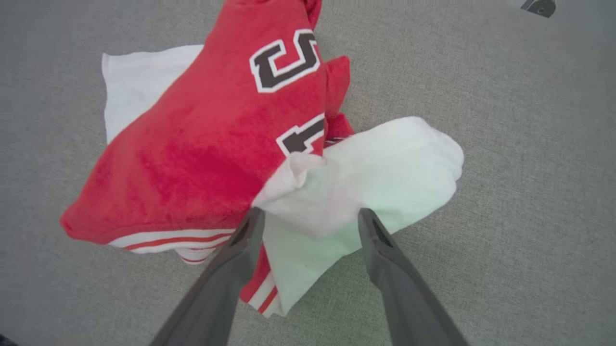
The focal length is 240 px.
Prompt: Estimate how far from the lens the garment located at <192, 159> is. Report lengths in cm. Format: JSON
Response: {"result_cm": 9.9}

Prompt: Tell me if the surface at <102, 217> is nearer to the camera than 22 centimeters. Format: JSON
Response: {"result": true}

Prompt: Which is closer to where the photo was taken from, the surface at <313, 98> or the surface at <513, 117>? Format: JSON
Response: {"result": "surface at <313, 98>"}

Prompt: When you look at this photo, can you tell me which of the two, the surface at <198, 230> or the surface at <429, 238>, is positioned farther away from the camera that took it? Format: JSON
Response: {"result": "surface at <429, 238>"}

Prompt: Report the point-to-point distance between the surface at <313, 98> and the surface at <198, 230>. Report lengths in cm. Format: JSON
Response: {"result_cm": 7.9}

